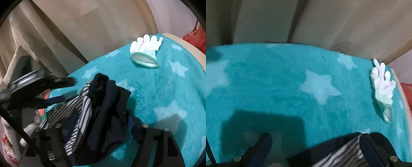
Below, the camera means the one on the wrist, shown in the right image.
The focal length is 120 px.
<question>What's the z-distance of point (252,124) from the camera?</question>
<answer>About 11.0cm.</answer>
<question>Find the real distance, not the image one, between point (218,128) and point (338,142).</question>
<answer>About 15.3cm.</answer>
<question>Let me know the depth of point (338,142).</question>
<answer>About 13.9cm.</answer>
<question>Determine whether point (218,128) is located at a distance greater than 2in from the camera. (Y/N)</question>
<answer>Y.</answer>
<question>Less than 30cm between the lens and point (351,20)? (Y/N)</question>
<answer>Y.</answer>
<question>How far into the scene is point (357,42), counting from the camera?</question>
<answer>About 25.3cm.</answer>
